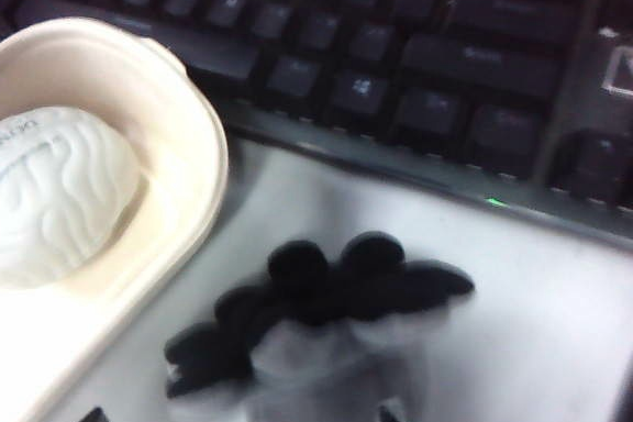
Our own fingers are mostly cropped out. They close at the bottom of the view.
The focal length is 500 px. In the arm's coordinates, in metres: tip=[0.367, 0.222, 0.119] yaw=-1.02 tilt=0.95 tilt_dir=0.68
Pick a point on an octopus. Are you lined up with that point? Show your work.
Octopus: at (315, 329)
Going straight down, the gripper lands at: (273, 413)
Gap right in the image ≈ 0.014 m
Gap up in the image ≈ 0.016 m
Image right, in the arm's axes = (cos(yaw), sin(yaw)) = (cos(-1.02), sin(-1.02)) = (0.523, -0.852)
Image up, in the arm's axes = (-sin(yaw), cos(yaw)) = (0.852, 0.523)
Move = gap right × image right + gap up × image up = 0.014 × (0.523, -0.852) + 0.016 × (0.852, 0.523) = (0.021, -0.004) m
Target = tip + move = (0.367, 0.222) + (0.021, -0.004) = (0.388, 0.218) m
Length of the move = √(0.021² + (-0.004)²) = 0.021 m
Lined up (within 0.02 m)? 0.021 ≥ 0.02, so no
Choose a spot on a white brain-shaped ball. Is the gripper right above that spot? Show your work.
White brain-shaped ball: at (35, 197)
Going straight down, the gripper lands at: (273, 413)
Gap right in the image ≈ -0.081 m
Gap up in the image ≈ 0.064 m
Image right, in the arm's axes = (cos(yaw), sin(yaw)) = (cos(-1.02), sin(-1.02)) = (0.523, -0.852)
Image up, in the arm's axes = (-sin(yaw), cos(yaw)) = (0.852, 0.523)
Move = gap right × image right + gap up × image up = -0.081 × (0.523, -0.852) + 0.064 × (0.852, 0.523) = (0.012, 0.102) m
Target = tip + move = (0.367, 0.222) + (0.012, 0.102) = (0.379, 0.324) m
Length of the move = √(0.012² + 0.102²) = 0.103 m
Lined up (within 0.02 m)? 0.103 ≥ 0.02, so no
